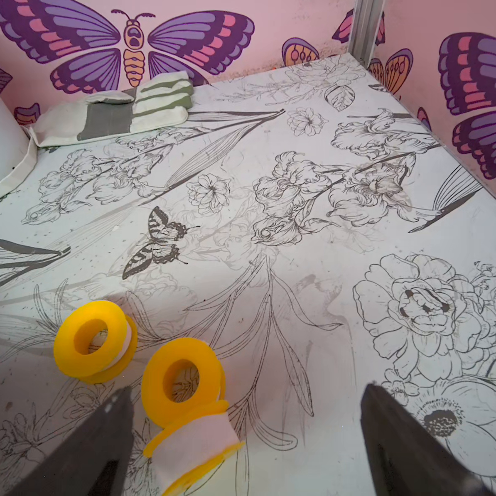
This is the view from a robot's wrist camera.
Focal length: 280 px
left/right + up/down from the gripper's centerline to the tipped yellow spool seen at column 197, row 448
Give it in meters. 0.029m left, 0.077m down
Looking at the image, is the upright yellow spool seen at column 153, row 401 situated on the gripper's left or right? left
Forward distance along the tool axis, fingertips to the tipped yellow spool seen at column 197, row 448? Give it in meters. about 0.030m
How far forward until the jaws are level with the upright yellow spool seen at column 153, row 401? Give it in meters. about 0.068m
